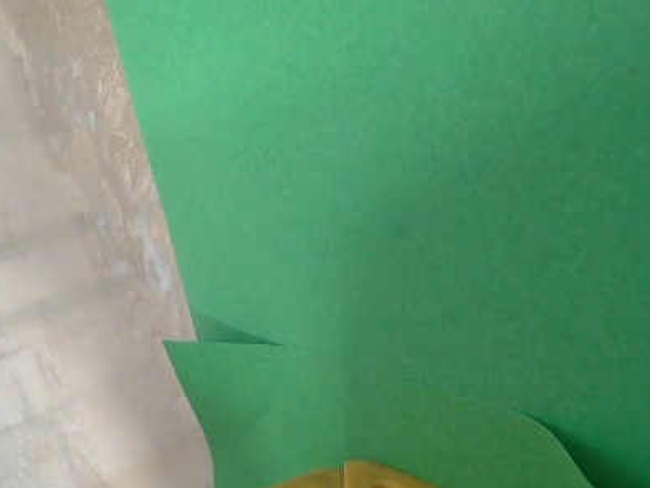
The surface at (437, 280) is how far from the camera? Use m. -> 0.067 m.
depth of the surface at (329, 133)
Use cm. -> 7.3 cm.
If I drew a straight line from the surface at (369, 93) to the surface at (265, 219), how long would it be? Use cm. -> 2.9 cm.
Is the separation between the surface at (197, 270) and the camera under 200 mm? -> Yep.
